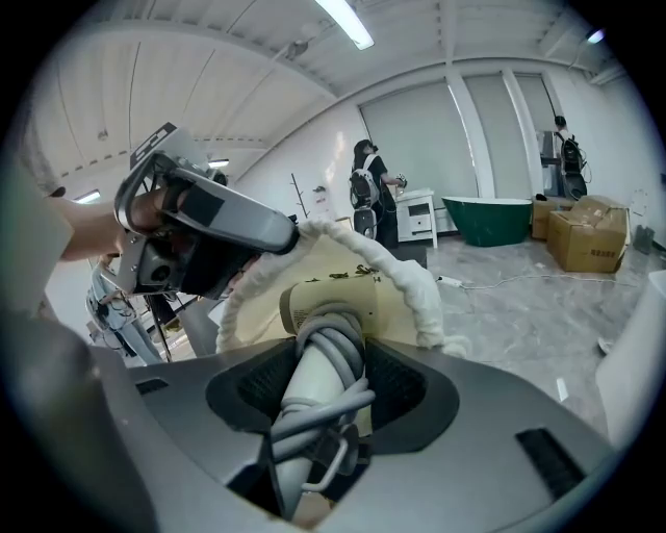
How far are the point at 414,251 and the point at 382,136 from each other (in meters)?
2.890

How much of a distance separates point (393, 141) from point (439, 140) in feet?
2.477

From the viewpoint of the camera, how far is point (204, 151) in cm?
207.8

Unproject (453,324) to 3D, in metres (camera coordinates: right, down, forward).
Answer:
(0.851, 0.429, 0.911)

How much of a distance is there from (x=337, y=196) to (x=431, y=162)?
1792 millimetres

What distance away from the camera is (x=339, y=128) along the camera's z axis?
2.385 m

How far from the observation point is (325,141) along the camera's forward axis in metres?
2.600

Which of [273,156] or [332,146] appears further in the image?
[273,156]

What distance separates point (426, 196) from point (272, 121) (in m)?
3.076

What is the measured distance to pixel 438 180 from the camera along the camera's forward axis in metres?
2.129

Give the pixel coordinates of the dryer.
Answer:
(324, 306)

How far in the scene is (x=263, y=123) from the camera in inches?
90.09

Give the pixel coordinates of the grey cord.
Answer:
(335, 353)

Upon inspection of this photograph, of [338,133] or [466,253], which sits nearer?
[466,253]

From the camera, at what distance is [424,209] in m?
1.931

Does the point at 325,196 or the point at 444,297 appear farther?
the point at 325,196

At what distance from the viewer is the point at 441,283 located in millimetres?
1327

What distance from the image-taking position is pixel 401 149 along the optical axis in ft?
7.170

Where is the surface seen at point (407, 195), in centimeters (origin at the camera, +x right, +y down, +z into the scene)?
(103.6, -94.2, 196.1)
